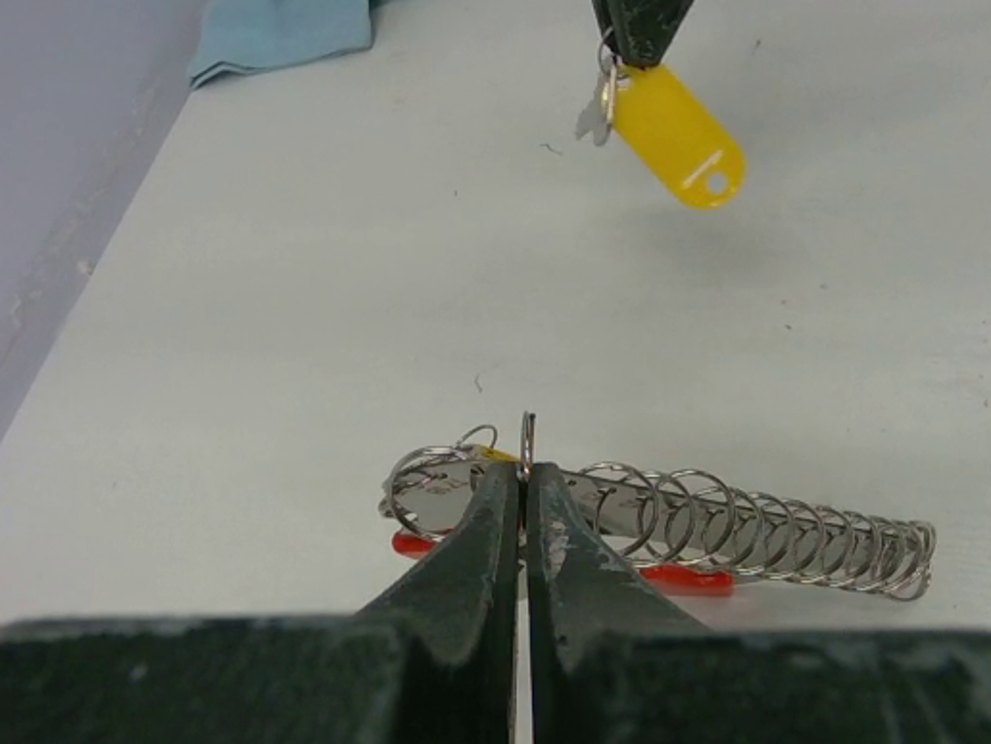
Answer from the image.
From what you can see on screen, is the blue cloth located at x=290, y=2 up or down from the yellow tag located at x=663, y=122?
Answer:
up
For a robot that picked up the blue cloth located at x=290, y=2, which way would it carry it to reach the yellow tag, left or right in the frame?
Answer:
right
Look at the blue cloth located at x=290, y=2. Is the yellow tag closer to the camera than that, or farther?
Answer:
closer
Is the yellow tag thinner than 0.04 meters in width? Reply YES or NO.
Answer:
YES
